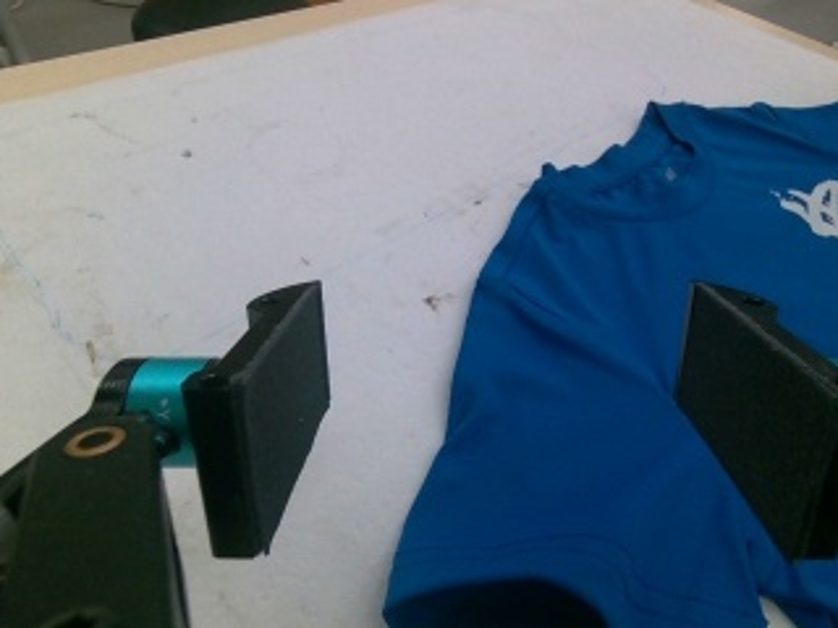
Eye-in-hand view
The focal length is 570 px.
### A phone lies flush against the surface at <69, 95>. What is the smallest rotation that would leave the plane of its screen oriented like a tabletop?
approx. 0 deg

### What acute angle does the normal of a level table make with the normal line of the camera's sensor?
approx. 42 deg

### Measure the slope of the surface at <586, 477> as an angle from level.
approx. 1 deg

